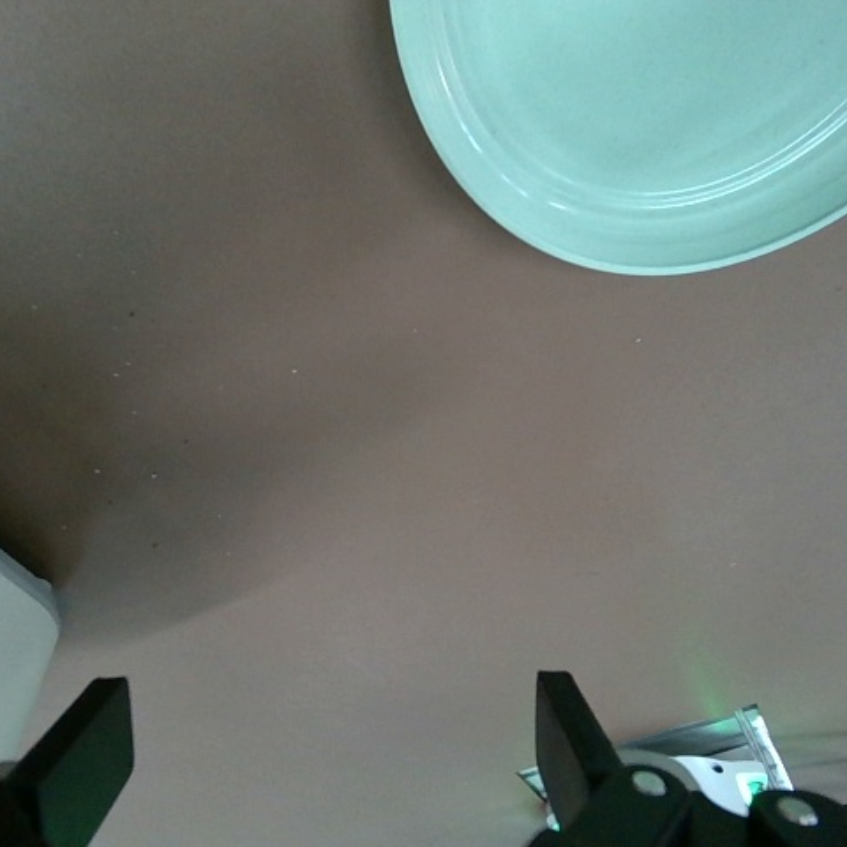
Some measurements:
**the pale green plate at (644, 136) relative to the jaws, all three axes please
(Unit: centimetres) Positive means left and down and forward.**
-10, -16, +9

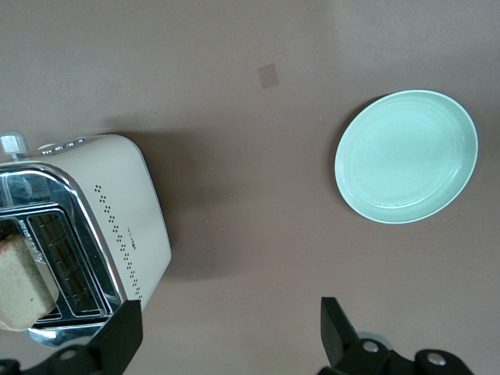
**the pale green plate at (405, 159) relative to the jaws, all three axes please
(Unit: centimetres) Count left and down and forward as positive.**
-24, -8, +29

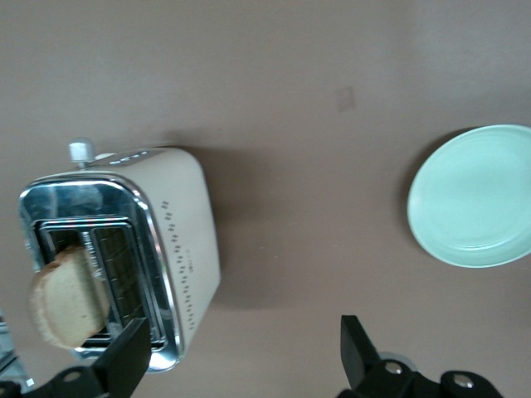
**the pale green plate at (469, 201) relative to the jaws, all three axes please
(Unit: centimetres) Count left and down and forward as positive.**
-29, -4, +28

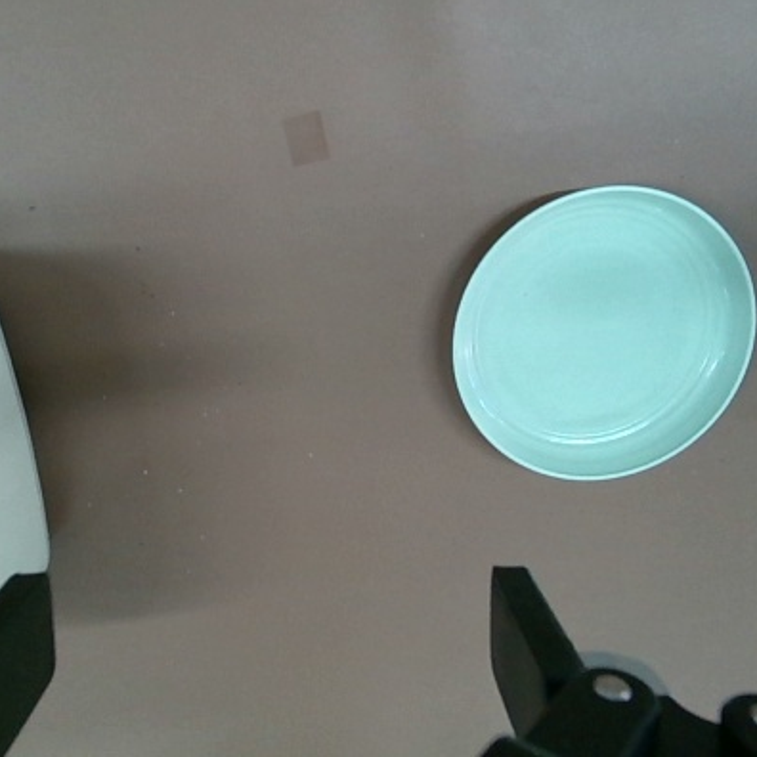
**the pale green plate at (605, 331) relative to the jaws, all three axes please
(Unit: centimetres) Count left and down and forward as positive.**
-20, -2, +33

